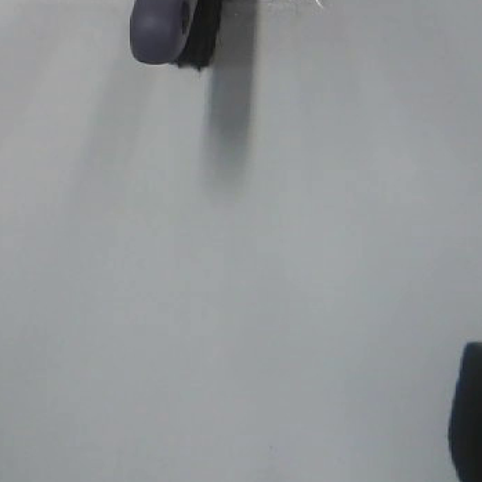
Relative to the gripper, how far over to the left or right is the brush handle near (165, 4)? Maybe 1.9cm to the left.
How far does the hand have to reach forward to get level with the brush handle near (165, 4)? Approximately 25.4cm.
